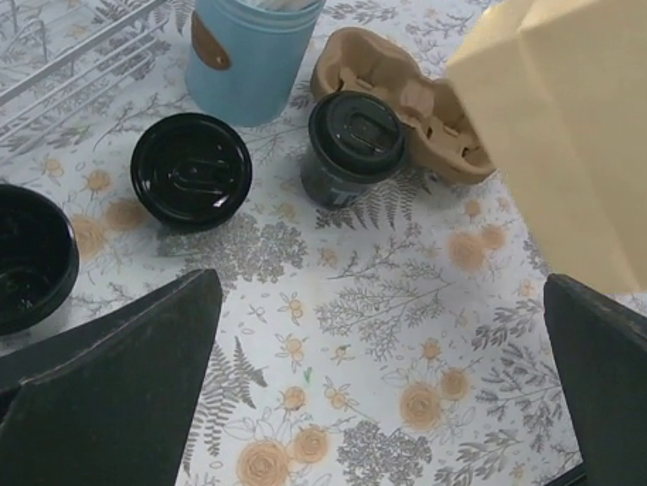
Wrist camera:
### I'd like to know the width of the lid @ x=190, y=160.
Approximately 88 millimeters

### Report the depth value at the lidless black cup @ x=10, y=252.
Approximately 379 millimeters

